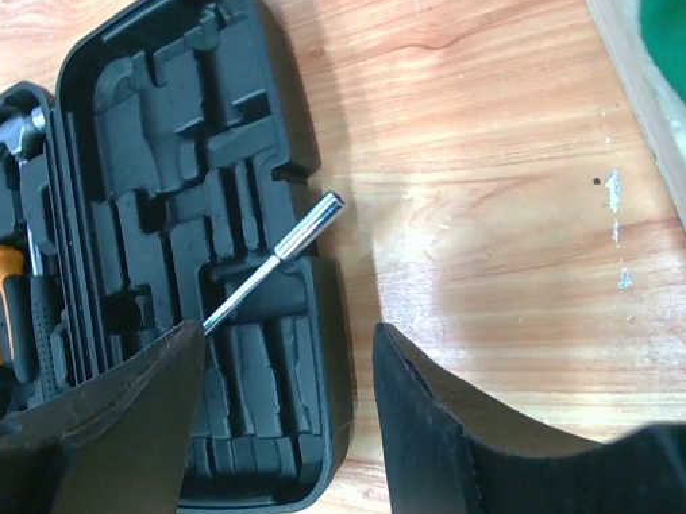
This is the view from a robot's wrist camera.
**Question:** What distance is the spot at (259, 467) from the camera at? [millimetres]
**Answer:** Its depth is about 257 mm.

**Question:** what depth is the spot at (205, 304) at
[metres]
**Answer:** The camera is 0.253 m from the spot at (205, 304).

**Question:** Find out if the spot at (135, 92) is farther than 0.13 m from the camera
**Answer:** yes

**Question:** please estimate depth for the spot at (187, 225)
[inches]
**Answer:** That's 10.0 in.

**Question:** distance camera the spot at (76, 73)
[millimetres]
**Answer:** The depth is 292 mm.

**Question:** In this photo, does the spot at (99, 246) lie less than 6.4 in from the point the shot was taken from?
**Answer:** no

